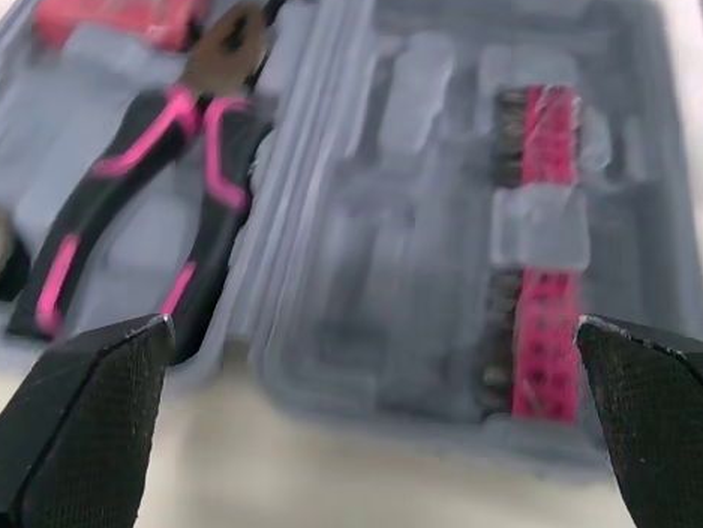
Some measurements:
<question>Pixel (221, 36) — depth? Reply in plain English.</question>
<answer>In this image, the depth of pixel (221, 36) is roughly 225 millimetres.</answer>
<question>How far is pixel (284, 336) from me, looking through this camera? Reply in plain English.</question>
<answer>Seen from the camera, pixel (284, 336) lies at a depth of 160 millimetres.</answer>
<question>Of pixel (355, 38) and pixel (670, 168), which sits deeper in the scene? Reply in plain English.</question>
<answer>Of pixel (355, 38) and pixel (670, 168), the camera is farther from pixel (355, 38).</answer>
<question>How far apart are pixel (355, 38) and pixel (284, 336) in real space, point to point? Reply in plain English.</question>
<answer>Straight-line distance, pixel (355, 38) to pixel (284, 336): 126 millimetres.</answer>
